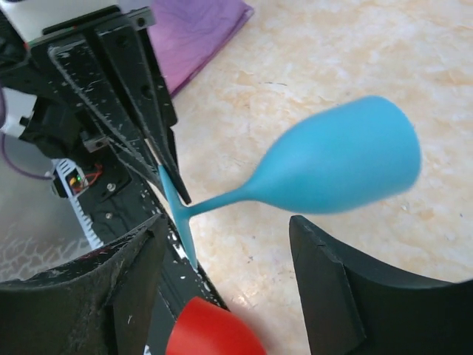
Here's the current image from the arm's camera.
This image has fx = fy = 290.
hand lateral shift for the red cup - left: 0.030 meters
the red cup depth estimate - 0.317 meters
